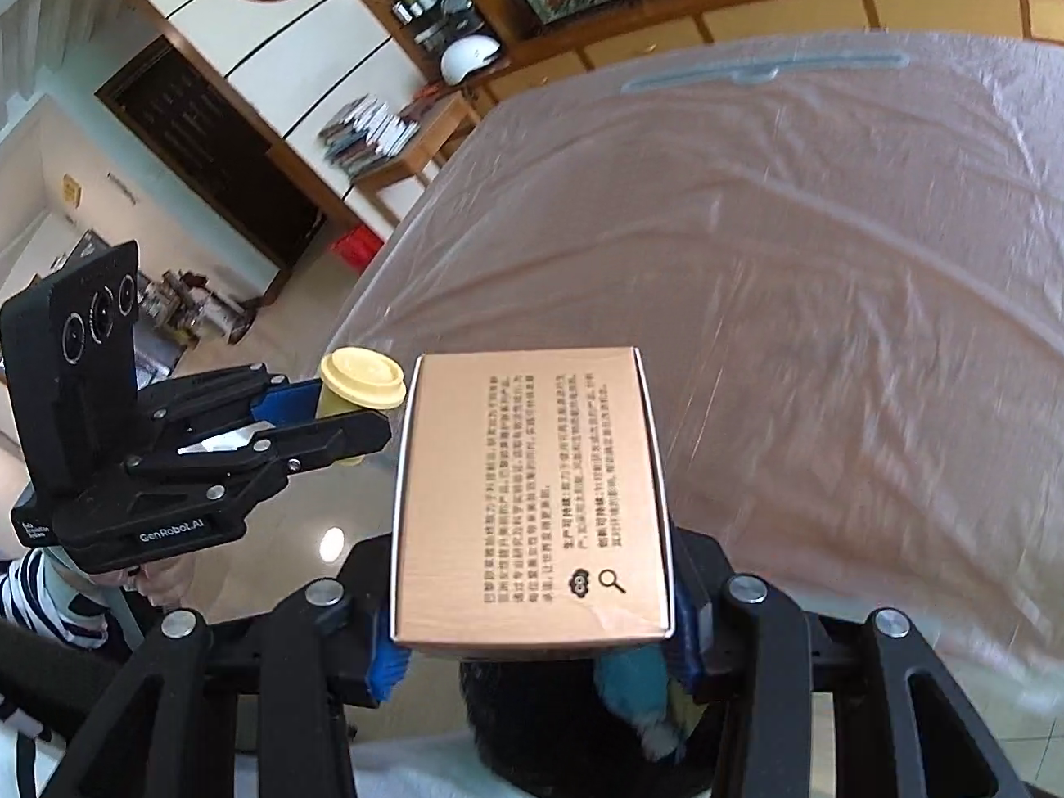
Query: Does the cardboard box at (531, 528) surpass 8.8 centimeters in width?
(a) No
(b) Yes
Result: (a) No
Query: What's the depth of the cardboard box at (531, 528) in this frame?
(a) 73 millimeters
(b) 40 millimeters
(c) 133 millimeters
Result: (a) 73 millimeters
